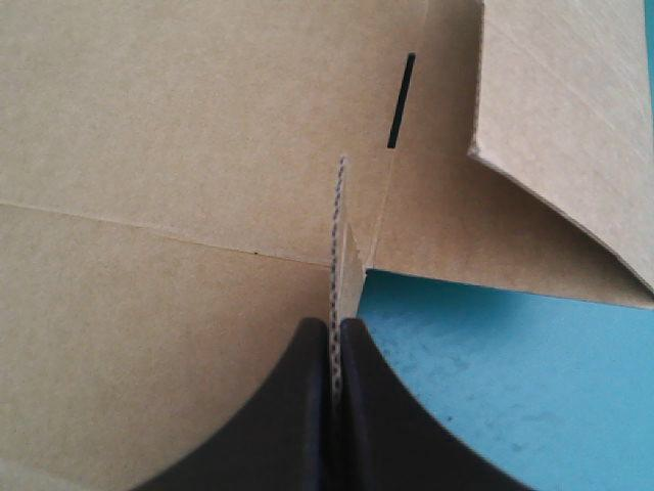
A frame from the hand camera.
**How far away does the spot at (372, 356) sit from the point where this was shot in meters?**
0.099

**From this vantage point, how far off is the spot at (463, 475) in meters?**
0.063

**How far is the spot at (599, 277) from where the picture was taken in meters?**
0.186

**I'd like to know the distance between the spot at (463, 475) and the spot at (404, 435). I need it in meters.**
0.012

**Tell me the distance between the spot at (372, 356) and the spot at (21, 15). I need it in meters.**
0.323

